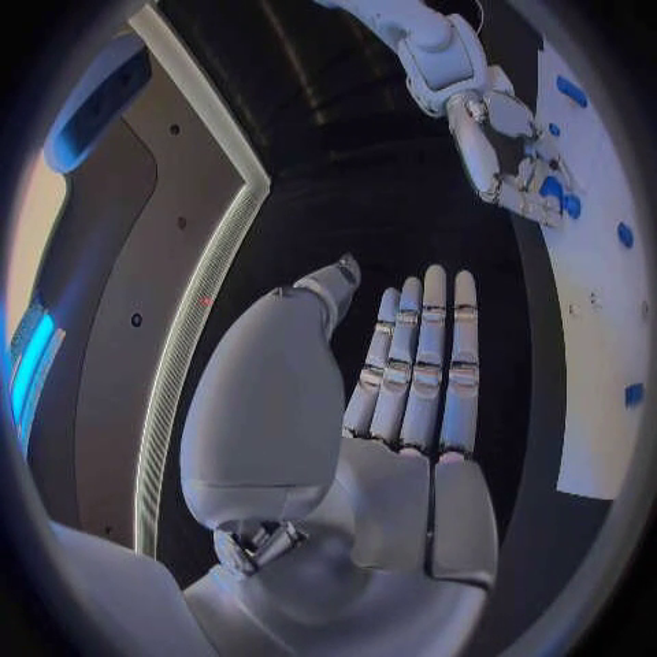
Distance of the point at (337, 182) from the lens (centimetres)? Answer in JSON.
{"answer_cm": 101.1}

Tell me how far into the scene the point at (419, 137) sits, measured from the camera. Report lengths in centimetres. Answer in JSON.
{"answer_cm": 88.0}

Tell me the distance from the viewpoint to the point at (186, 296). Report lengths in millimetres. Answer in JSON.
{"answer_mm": 918}

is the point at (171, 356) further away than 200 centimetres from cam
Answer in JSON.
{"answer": false}

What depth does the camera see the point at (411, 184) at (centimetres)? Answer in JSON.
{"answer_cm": 78.3}

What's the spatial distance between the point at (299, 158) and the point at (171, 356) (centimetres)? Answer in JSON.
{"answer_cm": 142.4}

